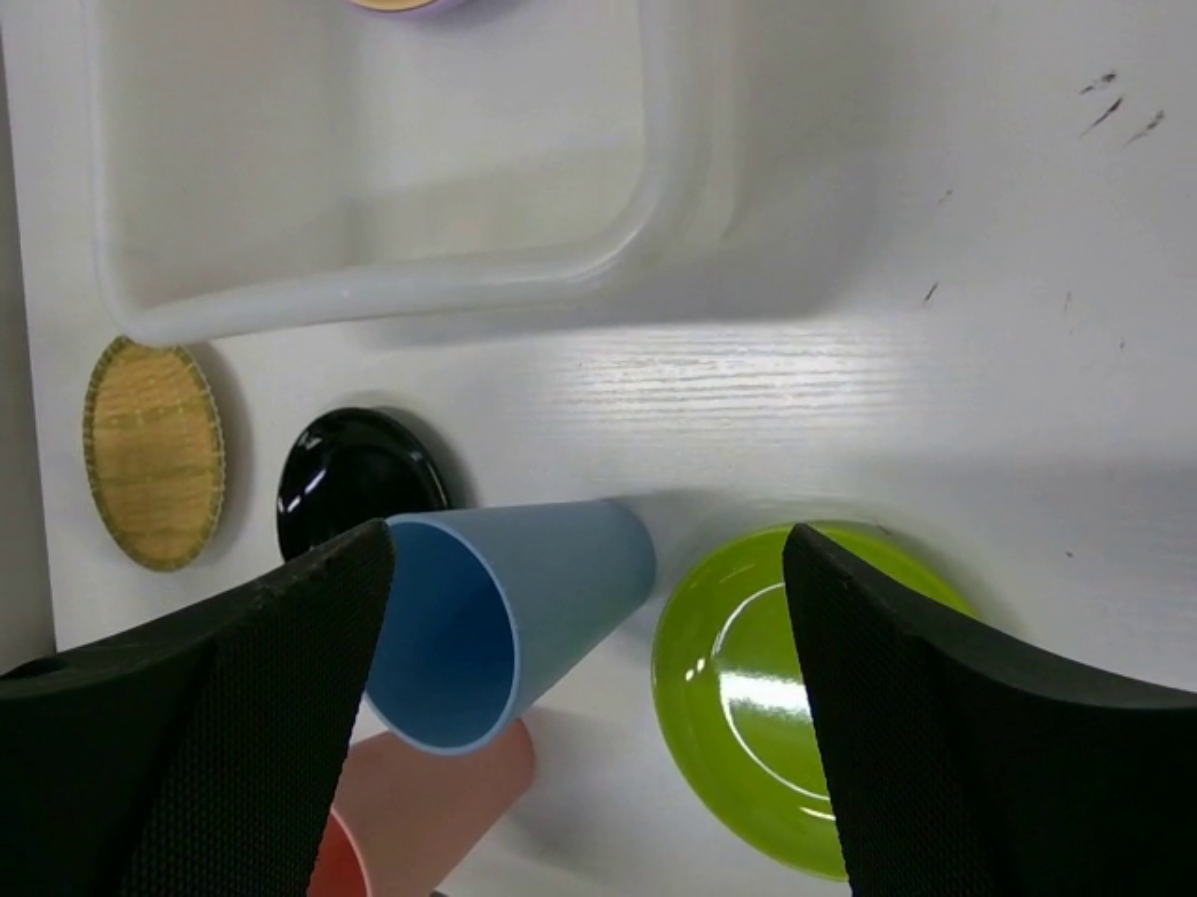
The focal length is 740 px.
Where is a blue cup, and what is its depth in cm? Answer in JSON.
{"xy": [505, 593], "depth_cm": 24.0}
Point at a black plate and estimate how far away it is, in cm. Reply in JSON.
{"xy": [356, 468], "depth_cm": 43.6}
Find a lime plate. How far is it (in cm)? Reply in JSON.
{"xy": [734, 711], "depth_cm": 33.5}
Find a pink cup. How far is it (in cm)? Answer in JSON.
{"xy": [414, 811], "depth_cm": 31.8}
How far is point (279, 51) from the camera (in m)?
0.40
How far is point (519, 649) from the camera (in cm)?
23.9
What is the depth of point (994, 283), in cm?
27.5
